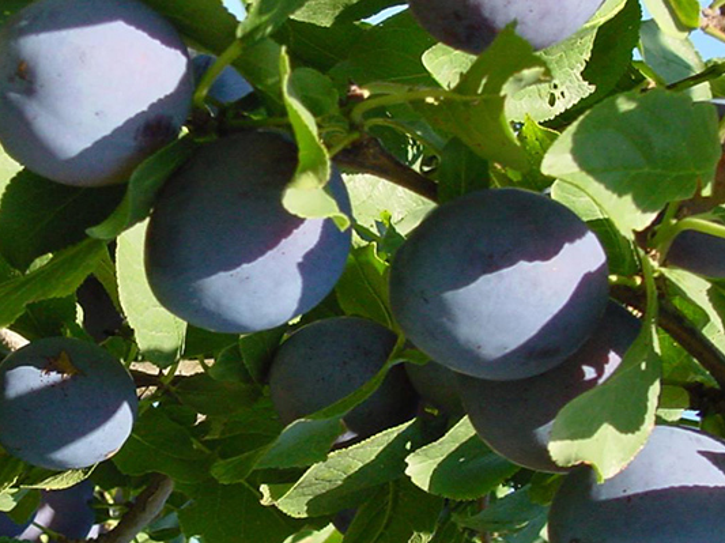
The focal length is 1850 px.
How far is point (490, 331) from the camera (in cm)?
34.2
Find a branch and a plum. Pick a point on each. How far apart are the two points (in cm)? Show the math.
Branch: at (722, 372), depth ≈ 37.3 cm
Plum: at (499, 285), depth ≈ 34.0 cm
Offset across the image ≈ 5.3 cm
Depth offset = 37.3 - 34.0 = 3.3 cm
Distance = sqrt(offset across the image^2 + depth offset^2) = sqrt(5.3^2 + 3.3^2) = 6.2 cm
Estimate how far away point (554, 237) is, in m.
0.344
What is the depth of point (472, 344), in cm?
34.4
